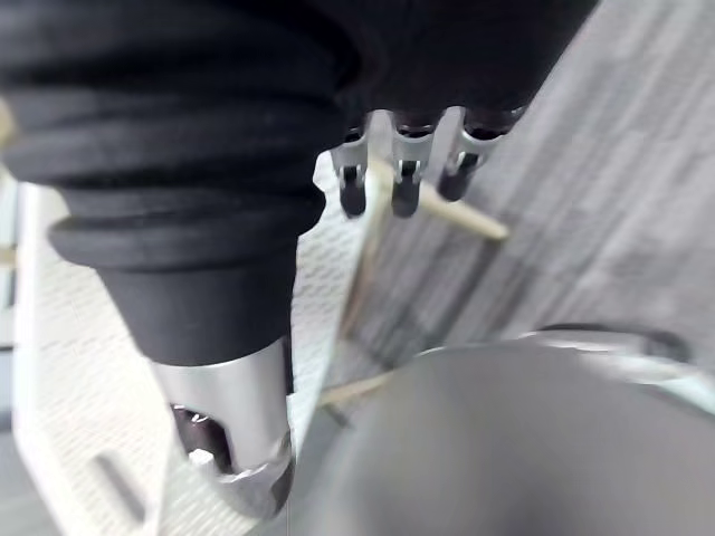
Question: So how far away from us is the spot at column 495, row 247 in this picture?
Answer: 58.7 centimetres

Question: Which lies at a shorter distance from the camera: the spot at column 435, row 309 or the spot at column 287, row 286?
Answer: the spot at column 287, row 286

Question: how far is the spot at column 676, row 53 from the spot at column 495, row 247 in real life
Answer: 34.9 centimetres

